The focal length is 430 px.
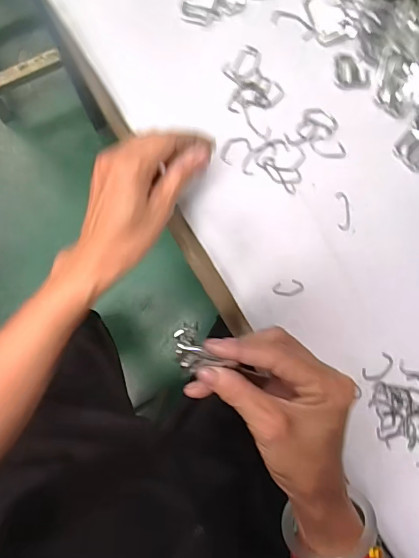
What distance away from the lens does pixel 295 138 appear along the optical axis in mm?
423

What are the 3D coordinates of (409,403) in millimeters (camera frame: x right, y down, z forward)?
(189, 118, 393)

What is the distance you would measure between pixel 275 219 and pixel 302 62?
6.00 inches

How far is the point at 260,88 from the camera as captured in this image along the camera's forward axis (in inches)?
16.81

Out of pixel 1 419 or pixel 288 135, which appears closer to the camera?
pixel 1 419

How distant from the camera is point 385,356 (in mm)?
400

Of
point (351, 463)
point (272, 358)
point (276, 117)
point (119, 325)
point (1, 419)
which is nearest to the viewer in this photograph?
point (272, 358)

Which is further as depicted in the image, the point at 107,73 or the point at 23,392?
the point at 107,73

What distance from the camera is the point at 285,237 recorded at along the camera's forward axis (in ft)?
1.339

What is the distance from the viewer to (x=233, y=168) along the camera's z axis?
417 mm

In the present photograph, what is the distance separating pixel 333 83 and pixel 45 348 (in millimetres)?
355

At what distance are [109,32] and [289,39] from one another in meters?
0.168

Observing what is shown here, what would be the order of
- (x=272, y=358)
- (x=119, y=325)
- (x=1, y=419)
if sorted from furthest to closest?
(x=119, y=325), (x=1, y=419), (x=272, y=358)

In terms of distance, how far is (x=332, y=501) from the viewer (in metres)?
0.244

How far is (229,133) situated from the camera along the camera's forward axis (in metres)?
0.420

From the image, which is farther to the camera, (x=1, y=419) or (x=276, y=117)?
(x=276, y=117)

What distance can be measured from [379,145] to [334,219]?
0.082m

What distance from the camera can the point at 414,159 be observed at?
1.393 feet

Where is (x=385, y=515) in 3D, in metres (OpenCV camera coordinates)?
(0.167, 0.224, 0.381)

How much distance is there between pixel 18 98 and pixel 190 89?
39.09 inches

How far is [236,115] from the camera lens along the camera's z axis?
1.388 ft

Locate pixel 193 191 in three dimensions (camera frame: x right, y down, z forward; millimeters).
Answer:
(-15, -79, 409)

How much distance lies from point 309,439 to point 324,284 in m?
0.200
